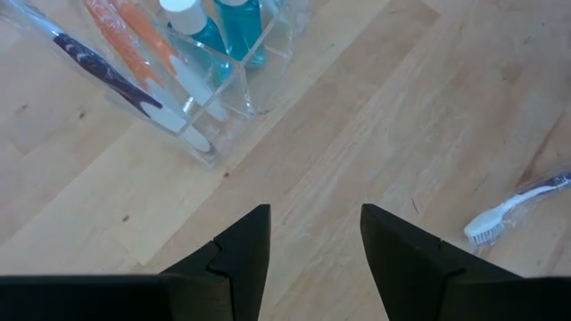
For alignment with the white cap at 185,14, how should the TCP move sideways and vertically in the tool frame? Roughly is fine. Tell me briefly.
70 millimeters left and 80 millimeters up should do it.
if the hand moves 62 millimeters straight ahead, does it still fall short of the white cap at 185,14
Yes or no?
Yes.
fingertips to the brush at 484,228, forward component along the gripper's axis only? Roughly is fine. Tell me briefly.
The brush at 484,228 is 91 millimeters ahead.
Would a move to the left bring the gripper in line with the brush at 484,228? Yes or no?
No.
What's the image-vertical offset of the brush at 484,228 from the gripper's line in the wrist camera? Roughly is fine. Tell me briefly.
A correction of 65 millimeters down.
